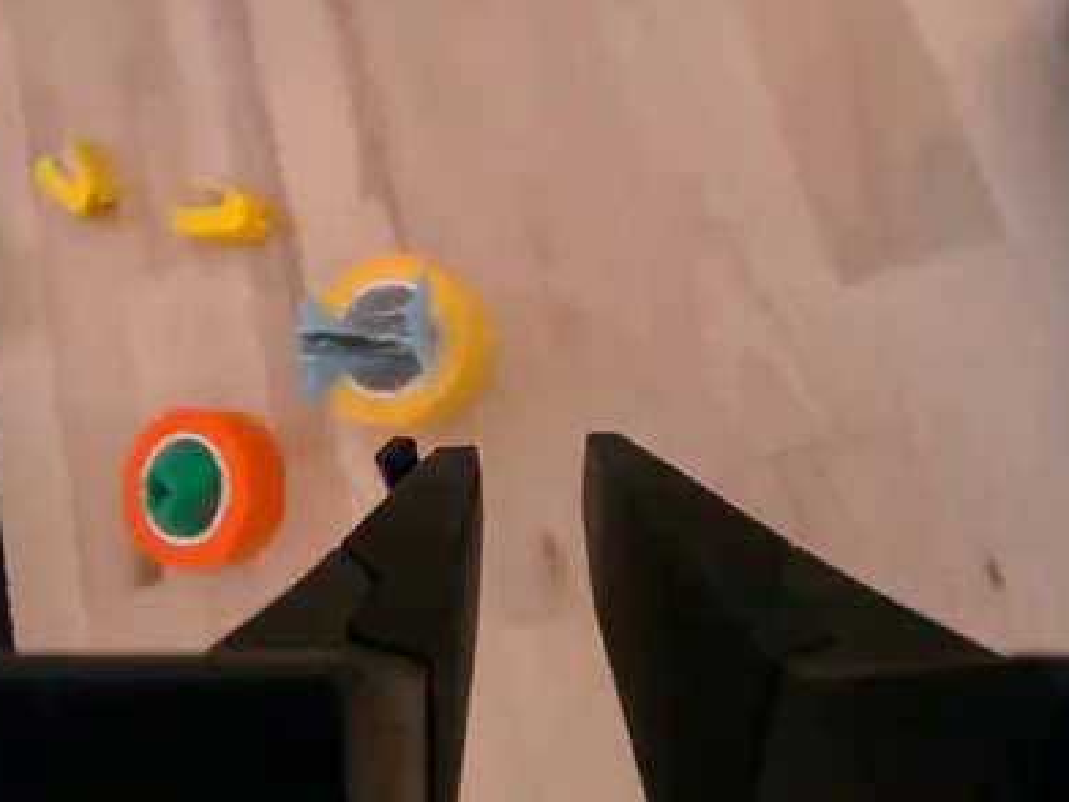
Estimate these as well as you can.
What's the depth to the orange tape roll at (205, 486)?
The range from the camera to the orange tape roll at (205, 486) is 0.33 m.
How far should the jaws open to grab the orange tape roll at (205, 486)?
The real-world width of the orange tape roll at (205, 486) is close to 0.06 m.
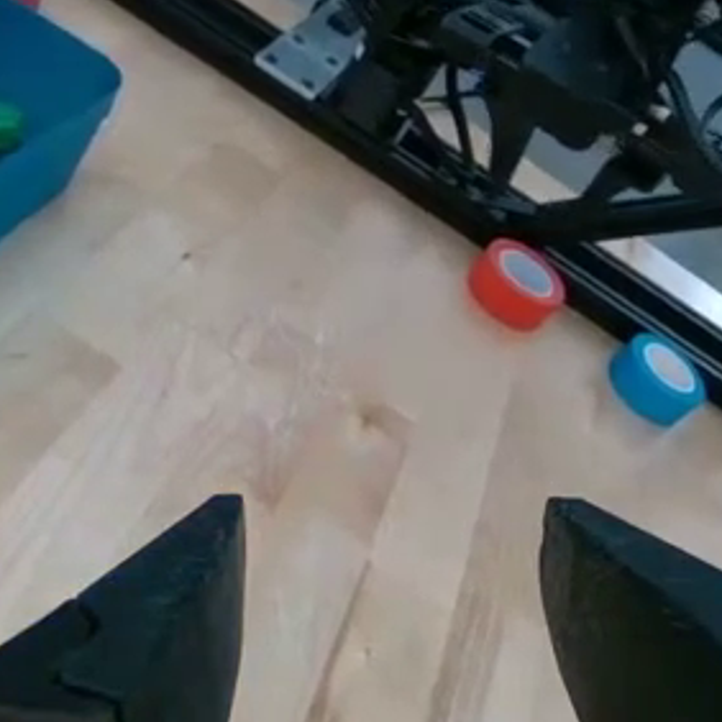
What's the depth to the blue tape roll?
The range from the camera to the blue tape roll is 0.54 m.
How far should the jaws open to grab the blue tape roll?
The real-world width of the blue tape roll is close to 0.06 m.
